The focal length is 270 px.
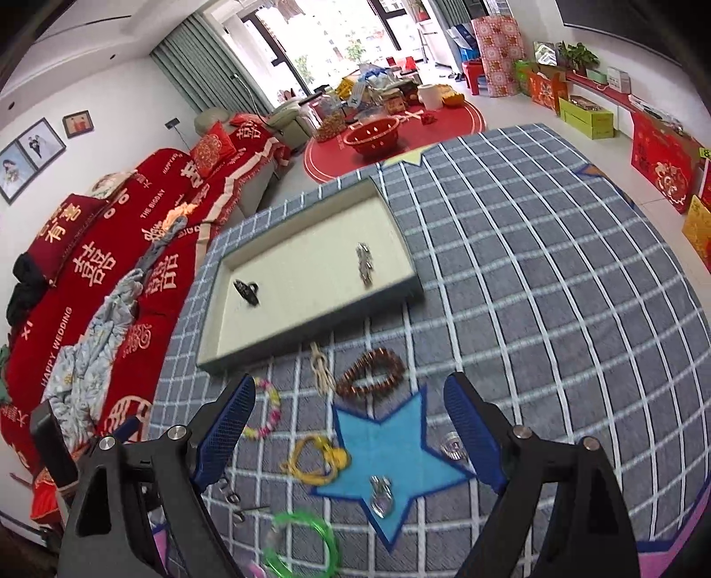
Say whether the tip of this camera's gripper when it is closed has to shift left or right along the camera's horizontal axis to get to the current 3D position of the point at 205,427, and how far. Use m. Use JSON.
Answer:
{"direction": "left", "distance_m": 0.047}

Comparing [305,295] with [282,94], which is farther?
[282,94]

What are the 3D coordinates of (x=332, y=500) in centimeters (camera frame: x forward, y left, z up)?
(18.4, 1.3, -16.3)

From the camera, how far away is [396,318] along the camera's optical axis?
0.259 metres

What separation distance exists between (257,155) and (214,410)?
2070 millimetres

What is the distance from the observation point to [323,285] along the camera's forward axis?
1.061ft

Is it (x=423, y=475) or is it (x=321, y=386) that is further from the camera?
(x=321, y=386)

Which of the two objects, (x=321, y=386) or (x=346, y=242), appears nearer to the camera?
(x=321, y=386)

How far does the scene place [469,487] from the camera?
0.149 meters

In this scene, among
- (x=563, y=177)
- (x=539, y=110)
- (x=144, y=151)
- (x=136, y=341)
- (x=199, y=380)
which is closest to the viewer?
(x=563, y=177)

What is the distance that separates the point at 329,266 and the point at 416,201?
0.481 feet

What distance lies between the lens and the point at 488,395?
18.1 cm

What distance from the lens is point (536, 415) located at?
15.4cm

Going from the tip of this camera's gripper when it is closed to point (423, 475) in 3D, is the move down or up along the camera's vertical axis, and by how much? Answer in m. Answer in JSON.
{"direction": "down", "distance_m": 0.091}

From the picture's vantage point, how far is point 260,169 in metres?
1.748

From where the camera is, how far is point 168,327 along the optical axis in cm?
84.9

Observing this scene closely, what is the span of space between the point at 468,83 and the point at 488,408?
2990 millimetres

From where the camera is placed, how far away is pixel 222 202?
4.258 feet

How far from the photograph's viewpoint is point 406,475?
175mm

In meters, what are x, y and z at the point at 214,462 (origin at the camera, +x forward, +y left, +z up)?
(0.068, 0.042, -0.050)

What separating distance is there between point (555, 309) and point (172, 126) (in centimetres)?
335.2

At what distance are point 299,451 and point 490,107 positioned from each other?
7.930ft

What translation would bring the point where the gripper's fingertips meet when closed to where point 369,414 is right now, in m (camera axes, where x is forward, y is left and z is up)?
(0.088, -0.017, -0.057)

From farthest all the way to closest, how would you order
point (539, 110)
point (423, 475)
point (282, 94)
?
point (282, 94) → point (539, 110) → point (423, 475)

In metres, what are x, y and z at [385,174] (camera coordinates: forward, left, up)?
(0.417, -0.063, 0.215)

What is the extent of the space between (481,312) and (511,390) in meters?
0.075

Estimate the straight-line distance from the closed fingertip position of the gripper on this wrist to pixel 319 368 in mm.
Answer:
140
